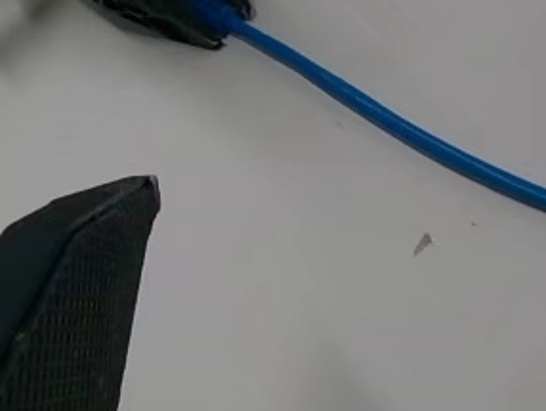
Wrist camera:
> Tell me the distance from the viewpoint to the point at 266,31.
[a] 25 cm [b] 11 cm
a
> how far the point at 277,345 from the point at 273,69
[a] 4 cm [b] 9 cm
b
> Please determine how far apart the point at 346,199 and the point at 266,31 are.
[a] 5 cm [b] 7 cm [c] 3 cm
b
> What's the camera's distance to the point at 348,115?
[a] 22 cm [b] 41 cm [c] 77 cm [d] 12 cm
a
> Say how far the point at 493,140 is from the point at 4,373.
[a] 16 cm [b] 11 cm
a
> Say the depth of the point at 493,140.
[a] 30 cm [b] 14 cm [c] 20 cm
c
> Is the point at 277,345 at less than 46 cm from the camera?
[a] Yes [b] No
a
